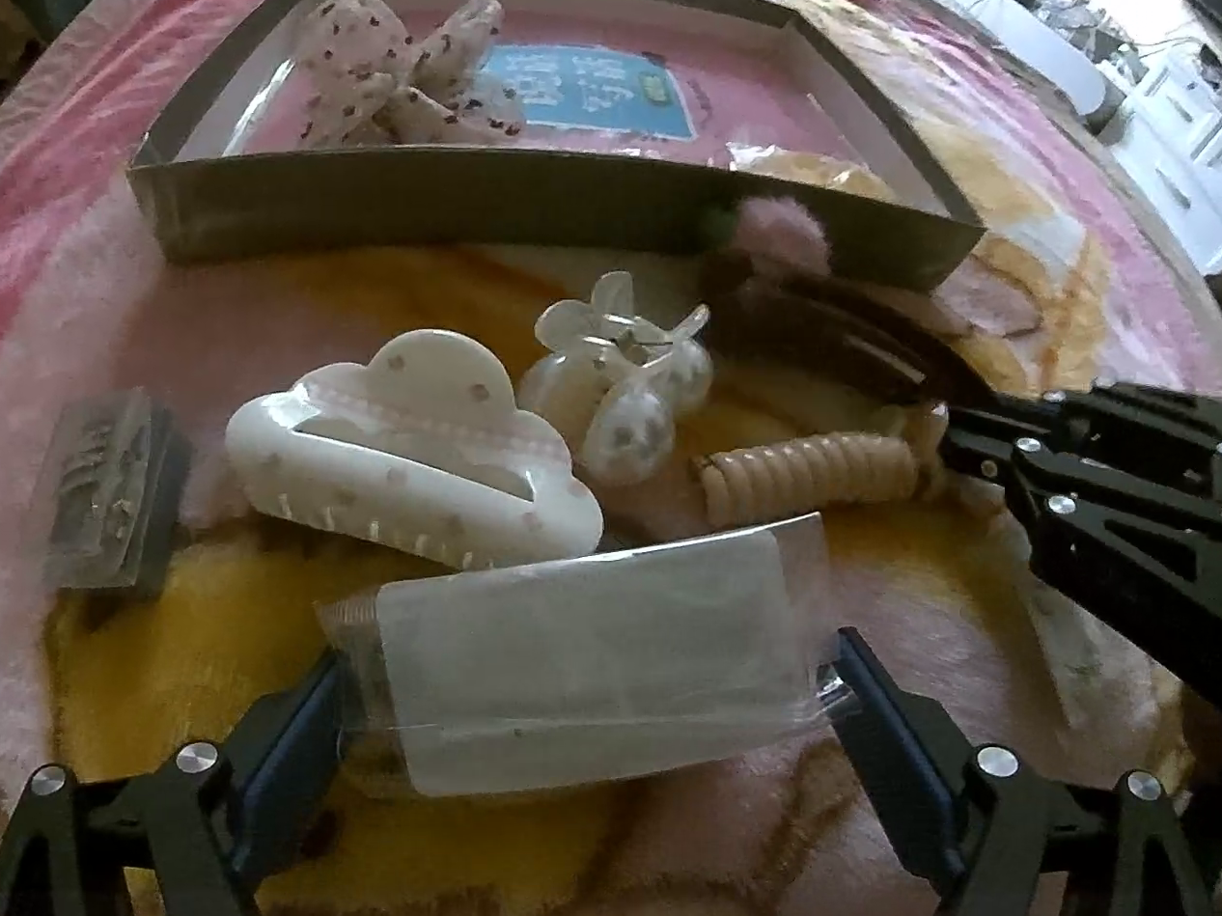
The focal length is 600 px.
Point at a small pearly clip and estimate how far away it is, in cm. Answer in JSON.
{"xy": [624, 388], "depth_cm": 12.6}
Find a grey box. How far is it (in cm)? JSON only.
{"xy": [557, 205], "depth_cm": 16.2}
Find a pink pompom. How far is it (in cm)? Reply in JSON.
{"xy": [779, 234], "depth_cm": 15.2}
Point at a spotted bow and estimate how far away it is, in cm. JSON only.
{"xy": [393, 69], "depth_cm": 17.7}
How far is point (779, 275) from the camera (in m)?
0.154
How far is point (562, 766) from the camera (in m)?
0.091
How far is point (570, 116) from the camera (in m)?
0.214
